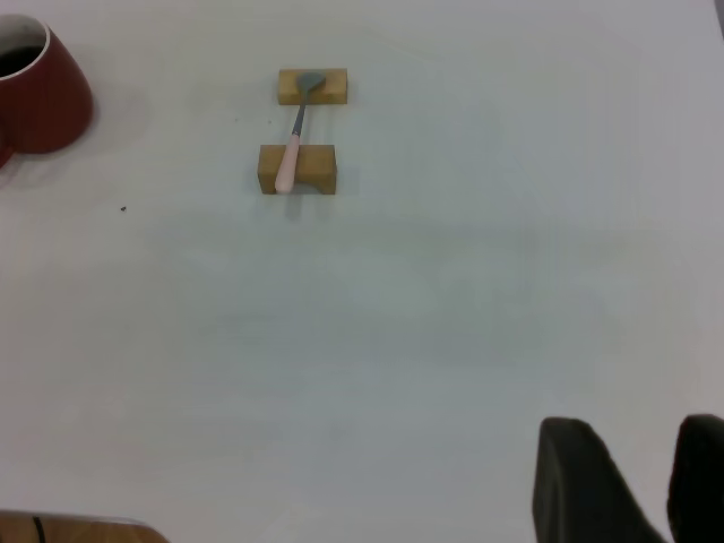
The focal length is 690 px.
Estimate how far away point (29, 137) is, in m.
0.58
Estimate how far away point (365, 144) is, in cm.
59.1
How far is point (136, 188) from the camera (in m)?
0.57
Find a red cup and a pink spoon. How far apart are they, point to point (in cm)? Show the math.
Red cup: at (39, 85), depth ≈ 55.0 cm
Pink spoon: at (290, 158), depth ≈ 53.9 cm
Offset across the image ≈ 20.8 cm
Depth offset = 55.0 - 53.9 = 1.1 cm
Distance = sqrt(offset across the image^2 + depth offset^2) = sqrt(20.8^2 + 1.1^2) = 20.8 cm
